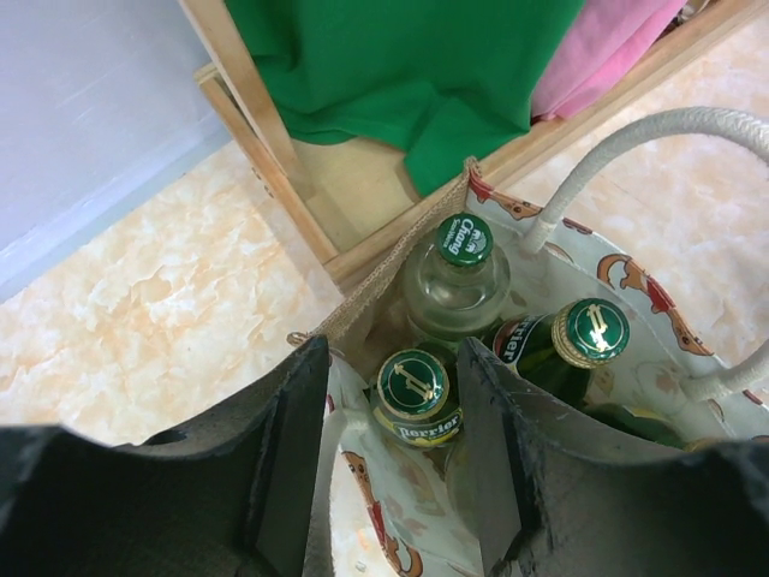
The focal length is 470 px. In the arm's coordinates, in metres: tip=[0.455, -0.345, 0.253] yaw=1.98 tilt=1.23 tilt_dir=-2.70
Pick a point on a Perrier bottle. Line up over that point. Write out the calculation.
Perrier bottle: at (543, 351)
Spot straight below the gripper: (403, 370)
Error right in the picture ≈ 0.063 m
Error up in the picture ≈ 0.016 m
Picture right, in the arm's axes = (cos(yaw), sin(yaw)) = (cos(1.98), sin(1.98)) = (-0.398, 0.917)
Picture up, in the arm's axes = (-sin(yaw), cos(yaw)) = (-0.917, -0.398)
Move = error right × picture right + error up × picture up = 0.063 × (-0.398, 0.917) + 0.016 × (-0.917, -0.398) = (-0.040, 0.051) m
New position = tip + move = (0.455, -0.345) + (-0.040, 0.051) = (0.415, -0.294) m
Length of the move = √((-0.040)² + 0.051²) = 0.065 m
Lined up before moving (within 0.02 m)? 0.065 ≥ 0.02, so no
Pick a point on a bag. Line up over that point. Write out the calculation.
Bag: at (668, 373)
Spot straight below the gripper: (403, 370)
Error right in the picture ≈ 0.136 m
Error up in the picture ≈ 0.012 m
Picture right, in the arm's axes = (cos(yaw), sin(yaw)) = (cos(1.98), sin(1.98)) = (-0.398, 0.917)
Picture up, in the arm's axes = (-sin(yaw), cos(yaw)) = (-0.917, -0.398)
Move = error right × picture right + error up × picture up = 0.136 × (-0.398, 0.917) + 0.012 × (-0.917, -0.398) = (-0.065, 0.120) m
New position = tip + move = (0.455, -0.345) + (-0.065, 0.120) = (0.390, -0.225) m
Length of the move = √((-0.065)² + 0.120²) = 0.136 m
Lined up before moving (within 0.02 m)? 0.136 ≥ 0.02, so no
